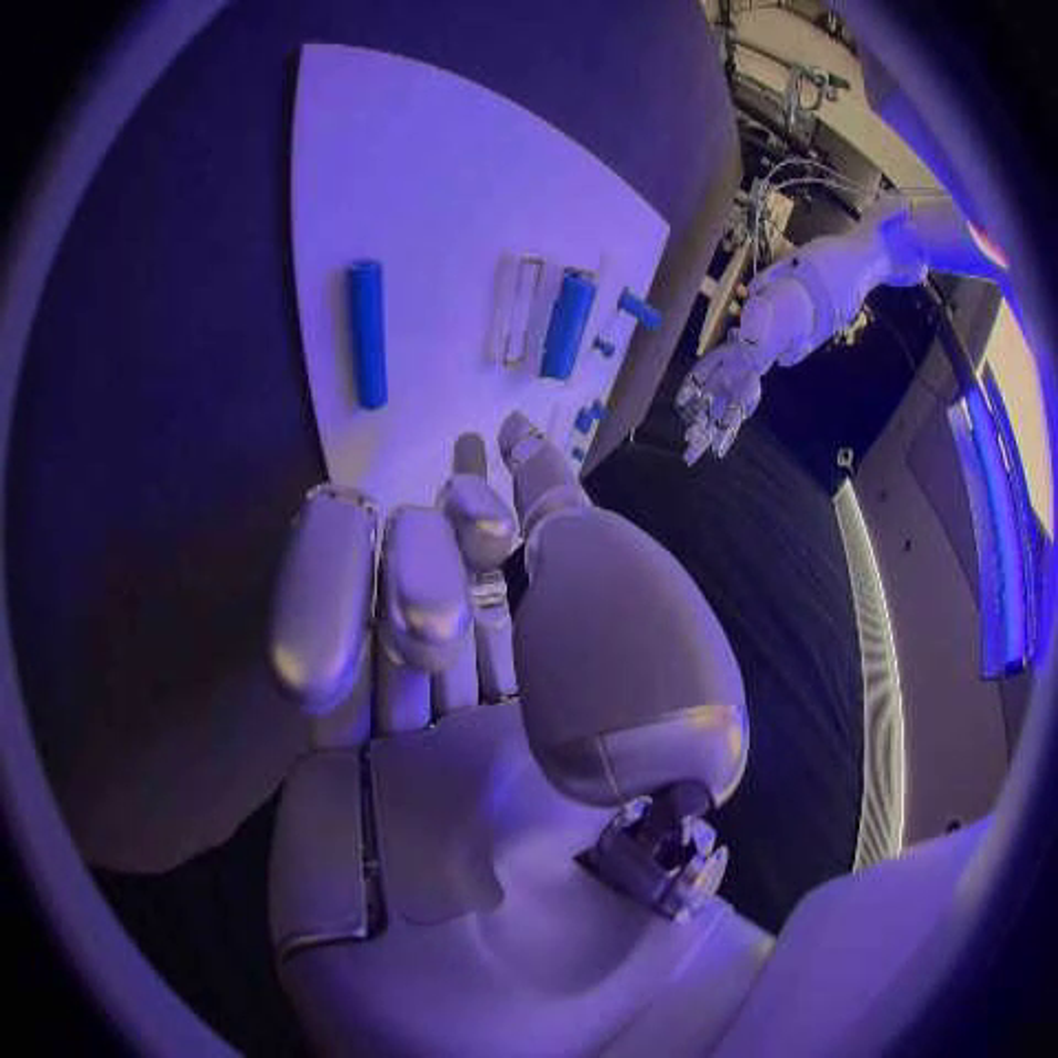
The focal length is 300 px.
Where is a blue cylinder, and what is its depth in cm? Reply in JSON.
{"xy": [364, 276], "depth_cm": 8.5}
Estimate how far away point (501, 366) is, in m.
0.20
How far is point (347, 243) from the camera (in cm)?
8.2
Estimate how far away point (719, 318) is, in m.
1.24
